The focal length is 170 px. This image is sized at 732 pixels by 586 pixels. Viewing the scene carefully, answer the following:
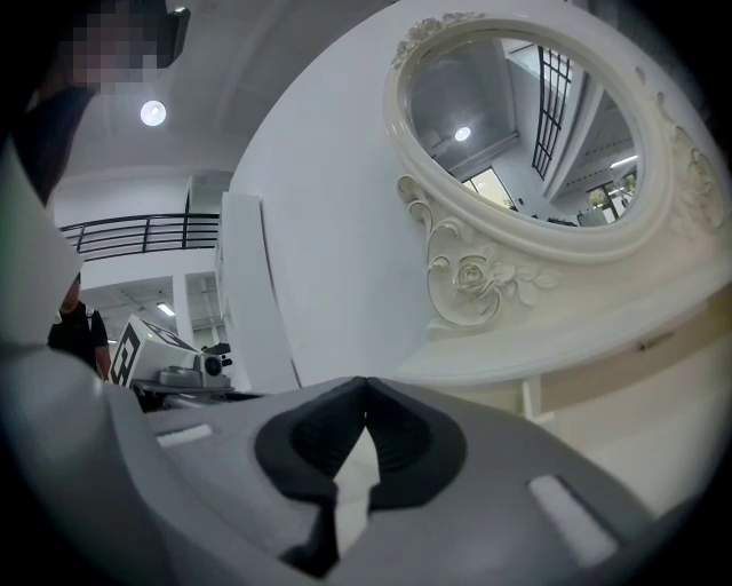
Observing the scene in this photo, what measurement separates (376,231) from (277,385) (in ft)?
2.88

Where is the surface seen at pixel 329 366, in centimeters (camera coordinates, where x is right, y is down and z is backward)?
(-14.6, 28.2, -62.2)

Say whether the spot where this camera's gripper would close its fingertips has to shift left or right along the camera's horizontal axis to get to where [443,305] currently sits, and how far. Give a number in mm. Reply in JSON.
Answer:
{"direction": "right", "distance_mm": 142}

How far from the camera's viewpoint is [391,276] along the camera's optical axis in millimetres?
409

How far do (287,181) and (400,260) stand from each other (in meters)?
0.75

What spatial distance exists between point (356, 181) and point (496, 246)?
406mm

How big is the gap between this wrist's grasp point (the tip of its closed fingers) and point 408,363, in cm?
17.6

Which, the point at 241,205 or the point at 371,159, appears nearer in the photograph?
the point at 371,159

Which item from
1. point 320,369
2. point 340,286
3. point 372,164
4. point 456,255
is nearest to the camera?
point 456,255

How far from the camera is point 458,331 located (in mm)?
281

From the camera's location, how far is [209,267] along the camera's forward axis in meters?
2.22

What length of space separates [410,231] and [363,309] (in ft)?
0.79

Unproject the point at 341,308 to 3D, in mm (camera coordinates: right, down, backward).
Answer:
(-85, 49, -541)

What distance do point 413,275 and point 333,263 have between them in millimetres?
282

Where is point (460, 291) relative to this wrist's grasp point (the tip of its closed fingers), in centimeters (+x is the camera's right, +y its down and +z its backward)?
(15.6, -5.6, -15.3)

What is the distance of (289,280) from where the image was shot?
767mm

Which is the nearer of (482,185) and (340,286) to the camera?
(482,185)

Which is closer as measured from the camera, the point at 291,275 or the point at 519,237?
the point at 519,237

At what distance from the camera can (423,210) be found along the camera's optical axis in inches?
11.64

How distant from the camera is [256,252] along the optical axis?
890 mm

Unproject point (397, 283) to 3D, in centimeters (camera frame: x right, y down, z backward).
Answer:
(6.9, -2.3, -40.0)

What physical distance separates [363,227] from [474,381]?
42.1cm

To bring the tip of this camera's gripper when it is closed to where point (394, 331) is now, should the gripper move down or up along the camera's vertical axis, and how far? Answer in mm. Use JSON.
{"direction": "down", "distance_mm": 42}

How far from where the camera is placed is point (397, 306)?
40.6 centimetres

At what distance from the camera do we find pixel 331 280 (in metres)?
0.56

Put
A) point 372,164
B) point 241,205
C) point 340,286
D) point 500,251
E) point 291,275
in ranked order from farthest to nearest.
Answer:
point 241,205 → point 291,275 → point 340,286 → point 372,164 → point 500,251

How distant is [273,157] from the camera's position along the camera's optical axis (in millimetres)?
842
